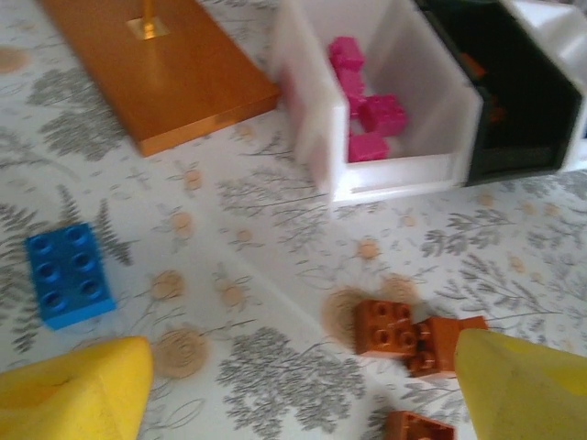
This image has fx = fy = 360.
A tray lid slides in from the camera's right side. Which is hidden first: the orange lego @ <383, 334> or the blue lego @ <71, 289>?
the orange lego
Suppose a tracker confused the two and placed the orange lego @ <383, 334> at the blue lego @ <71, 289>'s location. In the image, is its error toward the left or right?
left
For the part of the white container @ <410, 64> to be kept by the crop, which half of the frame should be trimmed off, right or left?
left
